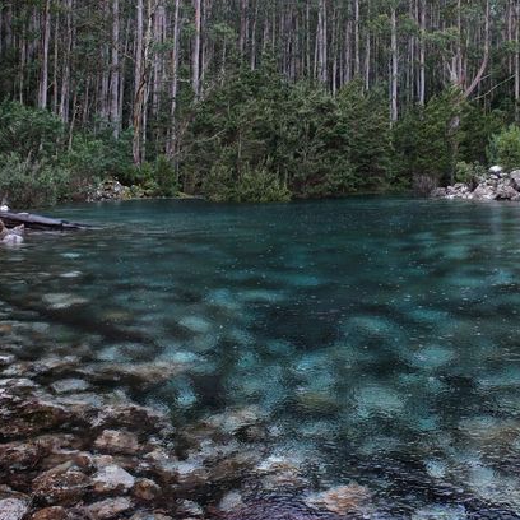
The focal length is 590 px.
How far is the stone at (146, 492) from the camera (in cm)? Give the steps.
Edges: (131, 491), (161, 491)
Real size ≈ 9.7 cm
Apparent size = 161 − 131 = 30 px
Distance from the camera = focal length × real size / apparent size = 590 × 9.7 / 30 = 190.8 cm
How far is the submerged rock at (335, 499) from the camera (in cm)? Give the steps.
Edges: (309, 505), (370, 492)
Real size ≈ 20.0 cm
Apparent size = √((370 − 309)² + (505 − 492)²) = 62 px
Distance from the camera = focal length × real size / apparent size = 590 × 20.0 / 62 = 190.3 cm
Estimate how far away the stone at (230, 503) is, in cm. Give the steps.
Edges: (219, 509), (241, 494)
Real size ≈ 8.4 cm
Apparent size = √((241 − 219)² + (509 − 494)²) = 27 px
Distance from the camera = focal length × real size / apparent size = 590 × 8.4 / 27 = 183.6 cm
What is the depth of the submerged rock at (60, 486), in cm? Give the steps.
Edges: (33, 484), (89, 484)
Real size ≈ 18.1 cm
Apparent size = 89 − 33 = 56 px
Distance from the camera = focal length × real size / apparent size = 590 × 18.1 / 56 = 190.7 cm
